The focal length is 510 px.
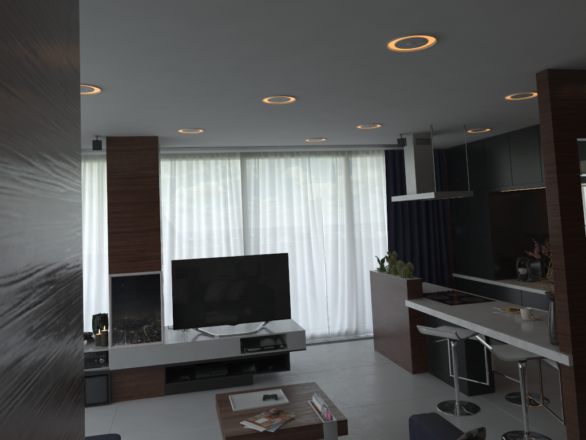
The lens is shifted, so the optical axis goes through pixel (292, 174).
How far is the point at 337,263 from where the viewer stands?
6.91m

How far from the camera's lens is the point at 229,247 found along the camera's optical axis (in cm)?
662

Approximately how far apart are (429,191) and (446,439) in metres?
3.44

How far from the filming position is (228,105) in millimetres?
3858

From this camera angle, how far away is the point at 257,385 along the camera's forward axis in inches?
200

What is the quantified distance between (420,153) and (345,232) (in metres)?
1.82

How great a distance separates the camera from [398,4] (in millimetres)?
2115

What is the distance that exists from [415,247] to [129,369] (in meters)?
4.14

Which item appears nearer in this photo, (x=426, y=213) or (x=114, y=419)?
(x=114, y=419)

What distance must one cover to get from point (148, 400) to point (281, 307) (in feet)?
5.14

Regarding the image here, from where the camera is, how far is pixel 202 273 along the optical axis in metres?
5.25

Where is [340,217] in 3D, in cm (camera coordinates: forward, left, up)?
(704, -67, -59)

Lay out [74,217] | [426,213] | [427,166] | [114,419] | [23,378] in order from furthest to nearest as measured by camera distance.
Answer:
1. [426,213]
2. [427,166]
3. [114,419]
4. [74,217]
5. [23,378]

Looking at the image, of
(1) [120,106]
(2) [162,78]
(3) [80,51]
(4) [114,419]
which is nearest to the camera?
(3) [80,51]

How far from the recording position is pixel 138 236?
16.4 ft

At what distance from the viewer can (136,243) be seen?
4981mm

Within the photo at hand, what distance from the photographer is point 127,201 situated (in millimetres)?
4995

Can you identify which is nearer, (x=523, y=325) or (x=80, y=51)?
(x=80, y=51)

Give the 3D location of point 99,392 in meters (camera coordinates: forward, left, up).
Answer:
(4.74, 1.82, -2.04)

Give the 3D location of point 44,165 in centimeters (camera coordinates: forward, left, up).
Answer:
(68, 33, 1)

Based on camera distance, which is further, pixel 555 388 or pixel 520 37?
pixel 555 388

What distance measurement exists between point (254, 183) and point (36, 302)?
6169mm

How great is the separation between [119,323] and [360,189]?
371 centimetres
